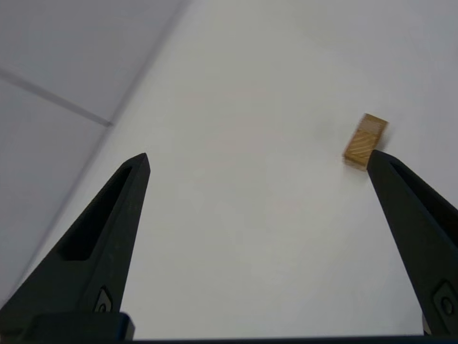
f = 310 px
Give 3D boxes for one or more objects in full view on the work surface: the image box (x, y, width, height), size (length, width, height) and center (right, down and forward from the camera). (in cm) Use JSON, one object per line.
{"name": "small wooden block", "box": [343, 114, 45, 57], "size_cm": [6.4, 3.0, 5.2], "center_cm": [17.5, -3.5, 39.1]}

